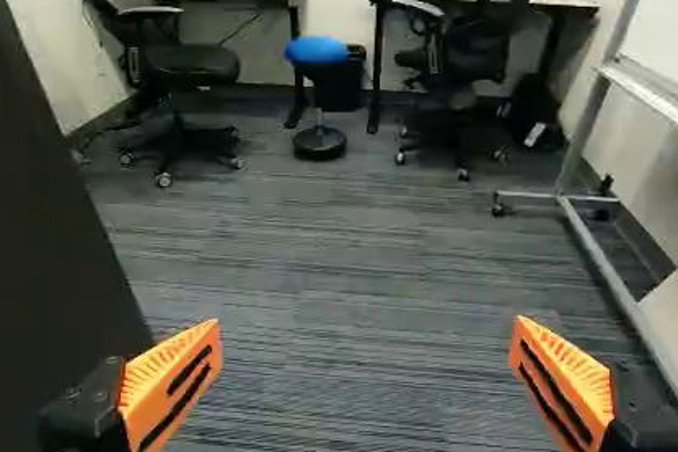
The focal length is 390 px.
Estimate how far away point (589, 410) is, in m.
0.120
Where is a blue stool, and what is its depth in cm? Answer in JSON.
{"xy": [318, 59], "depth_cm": 183.7}
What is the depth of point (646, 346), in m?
1.242
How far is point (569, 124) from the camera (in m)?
2.326
